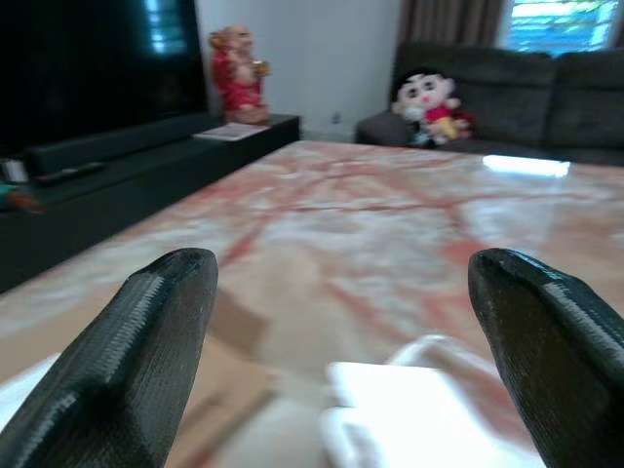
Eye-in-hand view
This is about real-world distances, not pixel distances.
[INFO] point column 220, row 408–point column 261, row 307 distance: 10.3 centimeters
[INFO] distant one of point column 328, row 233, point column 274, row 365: point column 328, row 233
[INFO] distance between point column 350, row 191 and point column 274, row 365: 34.3 centimeters
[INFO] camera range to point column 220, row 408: 22.0 centimeters
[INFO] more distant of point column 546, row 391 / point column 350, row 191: point column 350, row 191
